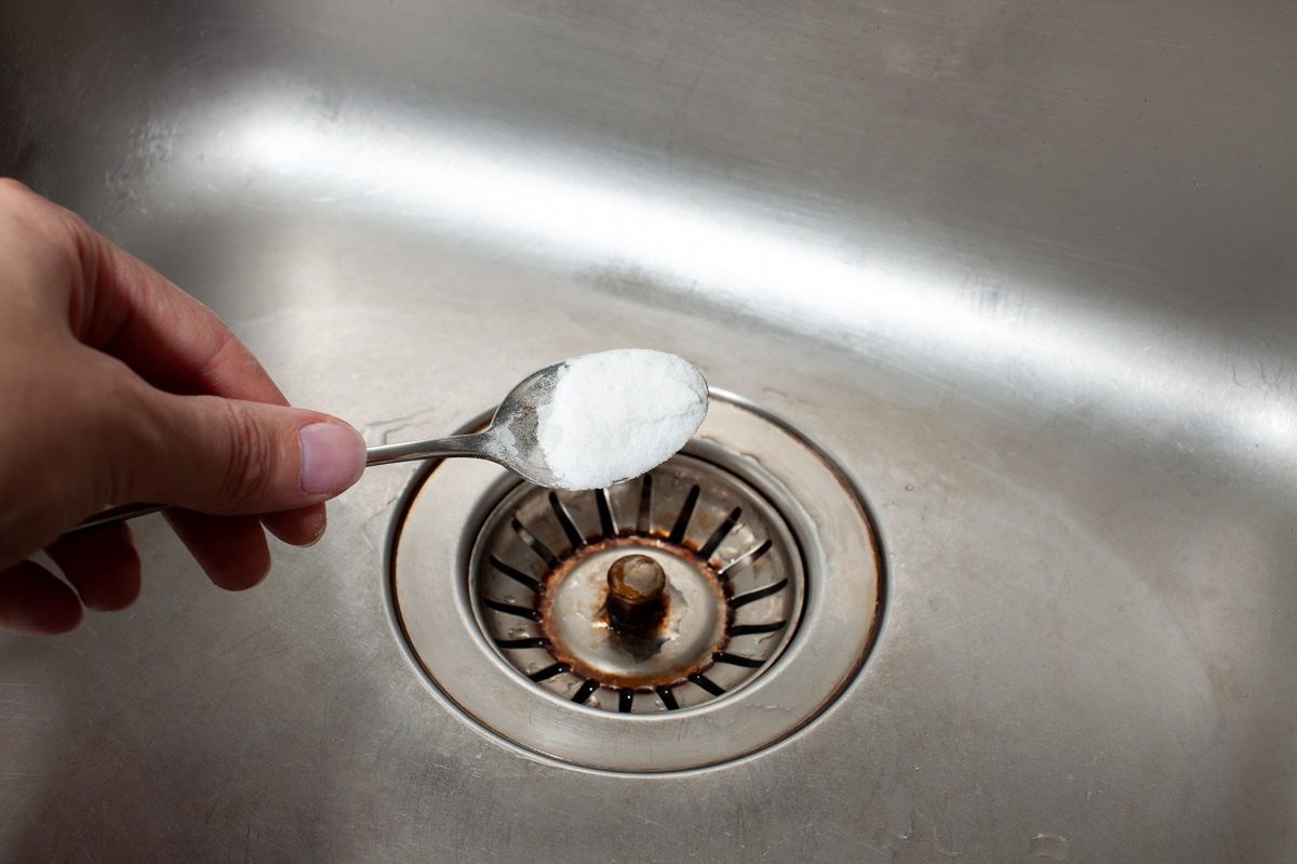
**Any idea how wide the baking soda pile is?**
2.8 centimetres

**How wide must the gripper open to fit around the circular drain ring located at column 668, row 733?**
10.2 centimetres

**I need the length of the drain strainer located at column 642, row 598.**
10.8 centimetres

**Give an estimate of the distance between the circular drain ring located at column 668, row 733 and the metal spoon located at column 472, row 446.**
7.2 centimetres

